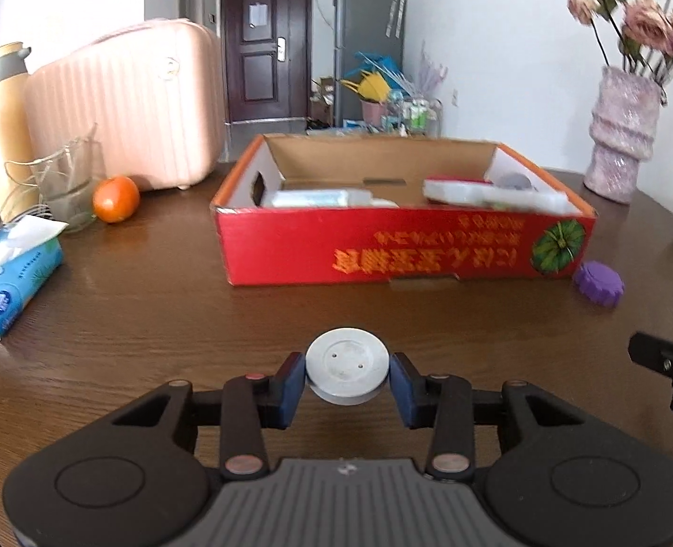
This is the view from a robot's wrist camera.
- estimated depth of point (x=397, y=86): 84.9 inches.
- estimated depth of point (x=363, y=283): 11.3 inches.
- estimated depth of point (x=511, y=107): 45.7 inches.
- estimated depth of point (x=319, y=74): 159.9 inches.
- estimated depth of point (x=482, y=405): 3.7 inches.
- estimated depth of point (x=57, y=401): 7.0 inches.
